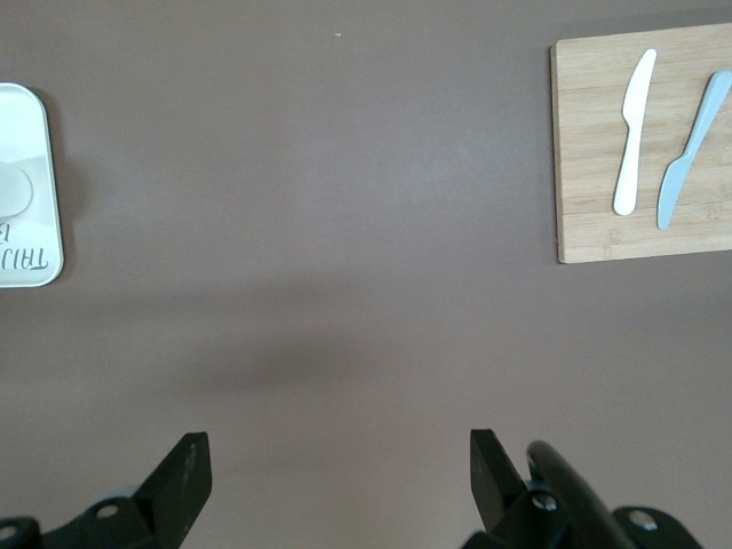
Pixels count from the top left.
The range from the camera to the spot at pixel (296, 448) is 53 centimeters.
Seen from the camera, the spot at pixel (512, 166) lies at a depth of 49 centimeters.
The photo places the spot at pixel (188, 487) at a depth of 13 centimeters.
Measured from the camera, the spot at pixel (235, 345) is 52 centimeters away.
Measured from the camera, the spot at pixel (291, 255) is 50 centimeters away.
